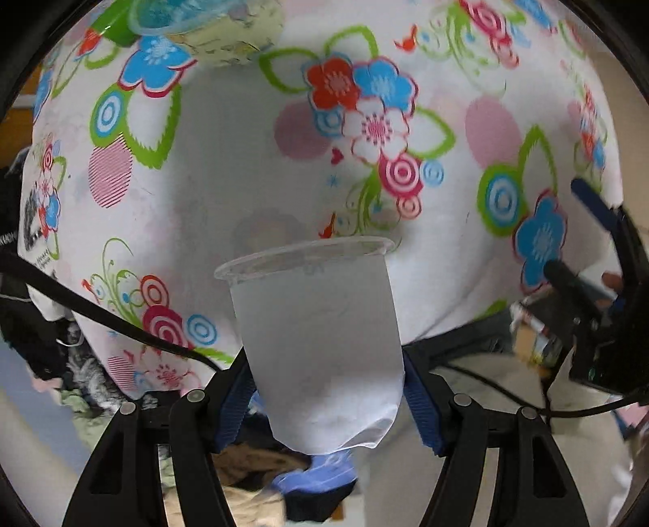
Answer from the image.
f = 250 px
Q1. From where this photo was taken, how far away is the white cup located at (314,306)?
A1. The camera is 7.7 centimetres from the white cup located at (314,306).

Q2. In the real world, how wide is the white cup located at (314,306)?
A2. Something like 5.7 centimetres.

